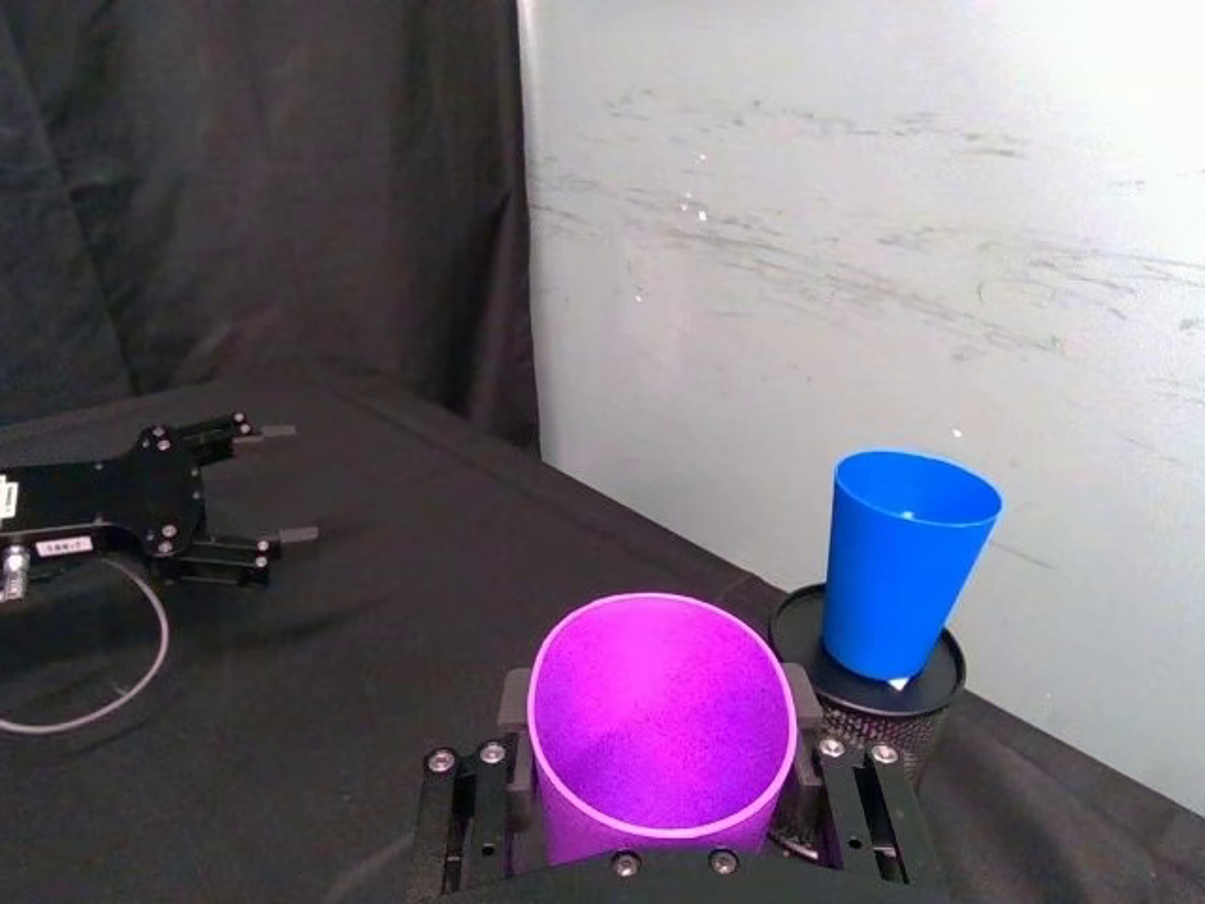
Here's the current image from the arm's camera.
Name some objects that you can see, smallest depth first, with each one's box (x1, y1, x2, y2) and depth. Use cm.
blue cup: [823, 450, 1002, 680], 26.7 cm
black mesh container: [770, 584, 966, 785], 29.2 cm

